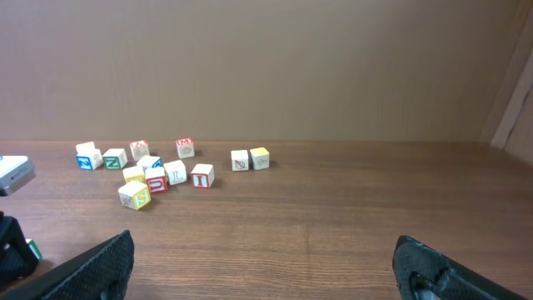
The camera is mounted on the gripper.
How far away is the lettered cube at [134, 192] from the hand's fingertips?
35.5 centimeters
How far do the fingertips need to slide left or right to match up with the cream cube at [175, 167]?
Left 15.3 centimeters
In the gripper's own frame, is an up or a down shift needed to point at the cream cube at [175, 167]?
Down
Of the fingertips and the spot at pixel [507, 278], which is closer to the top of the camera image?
The fingertips
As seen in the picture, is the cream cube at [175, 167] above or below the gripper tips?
Above
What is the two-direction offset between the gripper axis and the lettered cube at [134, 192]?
Left 19.1 centimeters and down 15.0 centimeters
